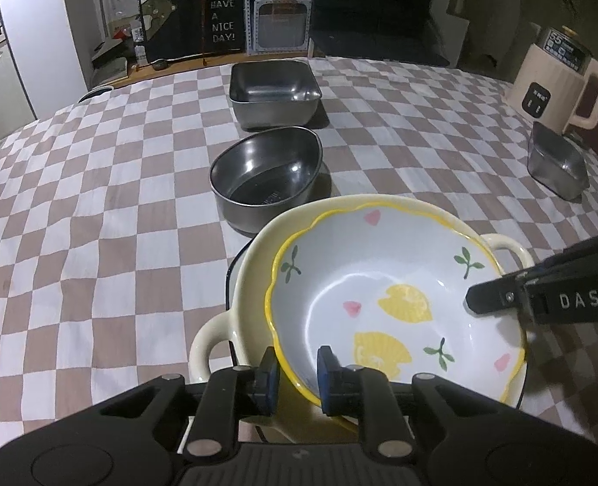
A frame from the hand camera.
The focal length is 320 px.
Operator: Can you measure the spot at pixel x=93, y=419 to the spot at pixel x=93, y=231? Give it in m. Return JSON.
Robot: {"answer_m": 0.267}
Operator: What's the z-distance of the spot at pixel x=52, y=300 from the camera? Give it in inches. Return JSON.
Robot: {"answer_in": 8.8}
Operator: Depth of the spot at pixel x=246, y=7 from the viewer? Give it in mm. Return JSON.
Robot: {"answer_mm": 1531}
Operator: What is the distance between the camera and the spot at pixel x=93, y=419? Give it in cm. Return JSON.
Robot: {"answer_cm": 5.8}
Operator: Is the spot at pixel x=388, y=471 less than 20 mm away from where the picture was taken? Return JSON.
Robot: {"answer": false}
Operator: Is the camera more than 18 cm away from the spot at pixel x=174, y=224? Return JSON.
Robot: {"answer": true}
